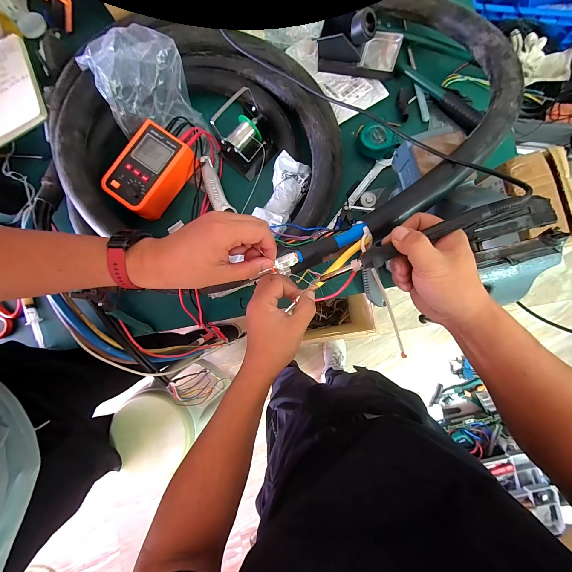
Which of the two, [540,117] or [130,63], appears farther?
[540,117]

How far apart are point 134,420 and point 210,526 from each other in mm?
800

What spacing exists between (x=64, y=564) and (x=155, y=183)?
2.124 metres

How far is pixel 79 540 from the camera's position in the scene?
1418 mm

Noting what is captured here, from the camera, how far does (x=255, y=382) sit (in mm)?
283

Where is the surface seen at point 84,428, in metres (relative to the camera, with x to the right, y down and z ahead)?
(-0.431, 0.305, 0.546)

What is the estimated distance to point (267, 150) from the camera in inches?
20.65

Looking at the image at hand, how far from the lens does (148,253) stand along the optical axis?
0.907ft

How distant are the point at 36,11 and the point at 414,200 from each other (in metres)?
0.977

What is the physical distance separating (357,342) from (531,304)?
2.933 ft

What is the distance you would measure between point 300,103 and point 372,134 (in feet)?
0.474

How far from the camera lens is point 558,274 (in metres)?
1.328

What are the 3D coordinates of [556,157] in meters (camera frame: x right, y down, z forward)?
(0.390, -0.185, 0.368)

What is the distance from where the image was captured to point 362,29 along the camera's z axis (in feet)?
1.463

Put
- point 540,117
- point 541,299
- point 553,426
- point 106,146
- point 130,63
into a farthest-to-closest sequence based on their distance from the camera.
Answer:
point 541,299 → point 540,117 → point 106,146 → point 130,63 → point 553,426

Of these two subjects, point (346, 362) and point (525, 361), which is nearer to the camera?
point (525, 361)

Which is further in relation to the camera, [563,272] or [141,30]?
[563,272]

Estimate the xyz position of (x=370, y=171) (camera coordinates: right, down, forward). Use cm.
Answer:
(16.5, -22.4, 50.2)

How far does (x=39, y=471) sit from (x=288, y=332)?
509 mm

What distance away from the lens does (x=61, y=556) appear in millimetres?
1375

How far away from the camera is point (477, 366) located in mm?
269

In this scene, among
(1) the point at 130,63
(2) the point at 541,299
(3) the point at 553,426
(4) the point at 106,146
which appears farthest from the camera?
(2) the point at 541,299

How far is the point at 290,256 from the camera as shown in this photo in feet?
1.083
